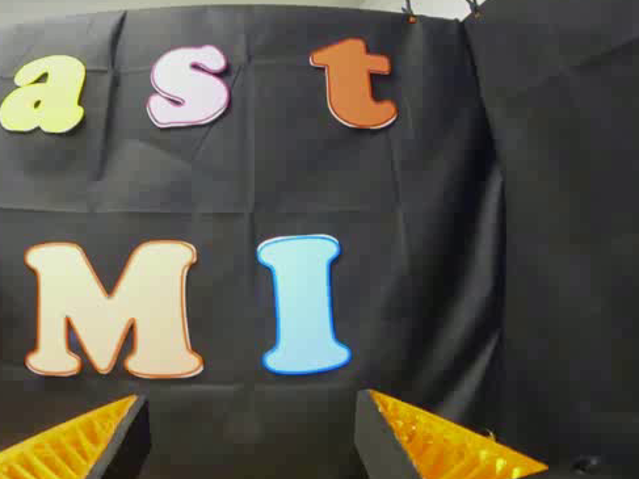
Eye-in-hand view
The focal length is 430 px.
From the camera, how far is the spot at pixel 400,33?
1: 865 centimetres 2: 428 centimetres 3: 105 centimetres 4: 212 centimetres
3
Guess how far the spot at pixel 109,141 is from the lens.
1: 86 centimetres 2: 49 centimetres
1
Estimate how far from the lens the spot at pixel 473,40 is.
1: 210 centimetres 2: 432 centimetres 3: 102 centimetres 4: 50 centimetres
3
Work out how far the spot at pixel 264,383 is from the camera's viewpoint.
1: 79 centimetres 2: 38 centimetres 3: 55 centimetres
1
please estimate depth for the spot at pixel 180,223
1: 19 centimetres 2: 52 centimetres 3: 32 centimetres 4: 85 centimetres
4
